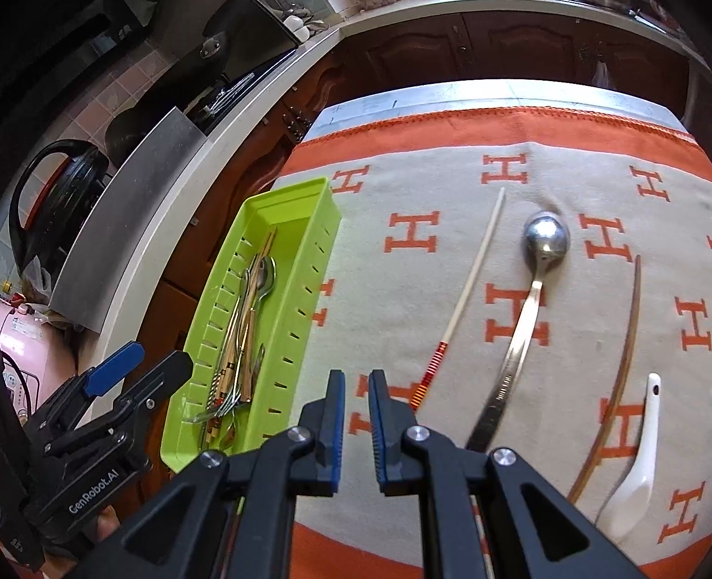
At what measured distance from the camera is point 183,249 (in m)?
0.344

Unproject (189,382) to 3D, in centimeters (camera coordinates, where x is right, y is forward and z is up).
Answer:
(-16.2, 23.2, -8.8)

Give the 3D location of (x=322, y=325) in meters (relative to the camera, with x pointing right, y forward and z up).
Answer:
(-0.028, 0.237, -0.030)

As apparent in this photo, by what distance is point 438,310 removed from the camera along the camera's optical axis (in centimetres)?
20.1

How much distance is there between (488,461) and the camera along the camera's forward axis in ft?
0.212

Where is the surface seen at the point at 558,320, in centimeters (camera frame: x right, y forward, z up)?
(13.8, 15.8, -2.0)

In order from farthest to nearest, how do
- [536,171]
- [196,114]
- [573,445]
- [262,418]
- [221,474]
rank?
[196,114]
[536,171]
[262,418]
[573,445]
[221,474]

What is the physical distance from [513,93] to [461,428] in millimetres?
424

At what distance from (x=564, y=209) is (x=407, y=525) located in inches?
10.69

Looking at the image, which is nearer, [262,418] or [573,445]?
[573,445]

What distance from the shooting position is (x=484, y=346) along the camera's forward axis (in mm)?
175

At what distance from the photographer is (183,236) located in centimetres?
34.0

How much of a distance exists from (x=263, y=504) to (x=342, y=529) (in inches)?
6.18

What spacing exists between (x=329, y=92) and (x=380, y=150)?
45.1cm

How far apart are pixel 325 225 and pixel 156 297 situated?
253mm

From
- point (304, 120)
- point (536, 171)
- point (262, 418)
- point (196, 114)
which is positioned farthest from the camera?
point (304, 120)

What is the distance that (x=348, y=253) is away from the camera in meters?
0.262

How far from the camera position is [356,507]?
0.507 ft

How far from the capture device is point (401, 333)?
205 mm

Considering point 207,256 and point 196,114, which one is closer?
point 207,256

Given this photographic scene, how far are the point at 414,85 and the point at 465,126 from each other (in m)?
0.607

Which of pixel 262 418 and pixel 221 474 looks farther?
pixel 262 418

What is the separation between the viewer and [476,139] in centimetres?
26.6
